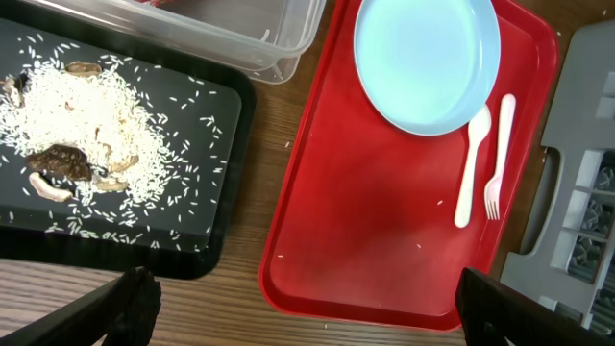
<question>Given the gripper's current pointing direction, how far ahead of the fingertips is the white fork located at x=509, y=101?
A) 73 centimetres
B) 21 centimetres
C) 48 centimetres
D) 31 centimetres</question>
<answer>D</answer>
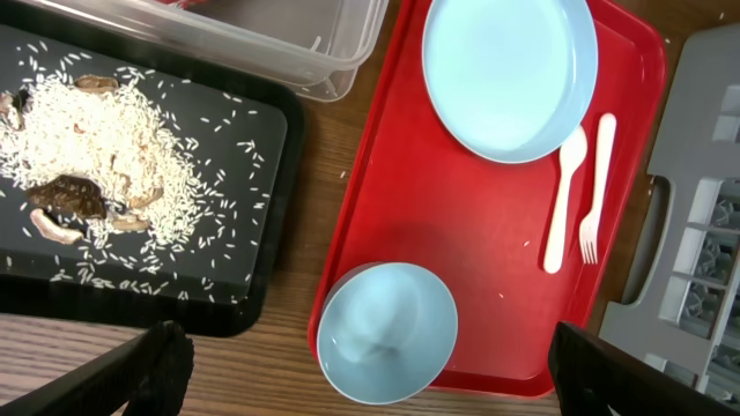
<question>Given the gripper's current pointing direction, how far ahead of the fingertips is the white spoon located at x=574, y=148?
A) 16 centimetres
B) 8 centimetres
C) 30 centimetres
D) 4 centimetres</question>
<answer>C</answer>
